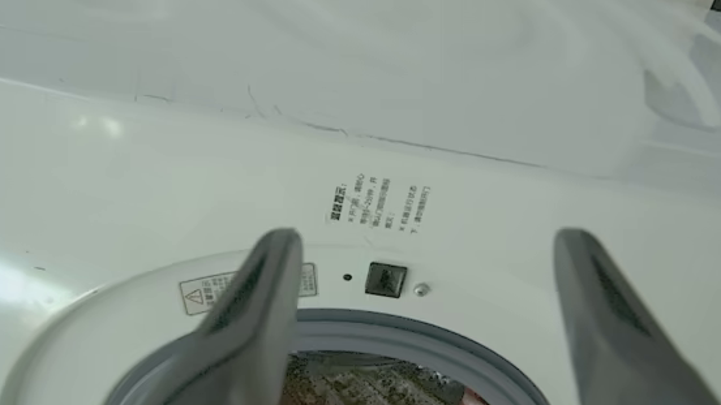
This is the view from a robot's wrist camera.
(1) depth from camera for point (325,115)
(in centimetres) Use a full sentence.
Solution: Point (325,115) lies at roughly 31.2 cm from the camera.
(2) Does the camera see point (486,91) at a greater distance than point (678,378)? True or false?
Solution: True.
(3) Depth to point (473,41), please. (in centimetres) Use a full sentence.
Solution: Point (473,41) lies at roughly 45.9 cm from the camera.
